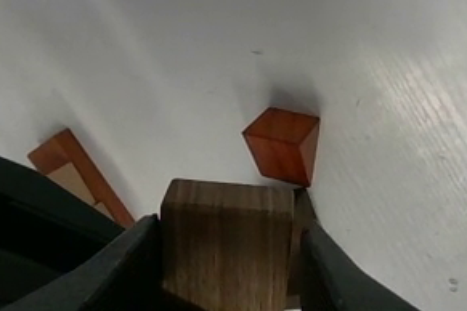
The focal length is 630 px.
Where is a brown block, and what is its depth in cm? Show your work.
Location: (225, 231)
Edges: (173, 293), (284, 302)
Span in pixels = sqrt((284 - 173)^2 + (302 - 293)^2) = 111 px
Real span: about 2.6 cm
Depth = focal length * real span / span in pixels = 630 * 2.6 / 111 = 14.8 cm
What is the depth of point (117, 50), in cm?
35.8
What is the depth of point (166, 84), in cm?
35.6
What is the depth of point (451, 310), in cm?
34.7
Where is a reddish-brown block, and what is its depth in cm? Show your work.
Location: (281, 138)
Edges: (245, 138), (314, 152)
Span in pixels = sqrt((314 - 245)^2 + (152 - 138)^2) = 70 px
Real span: about 3.7 cm
Depth = focal length * real span / span in pixels = 630 * 3.7 / 70 = 33.3 cm
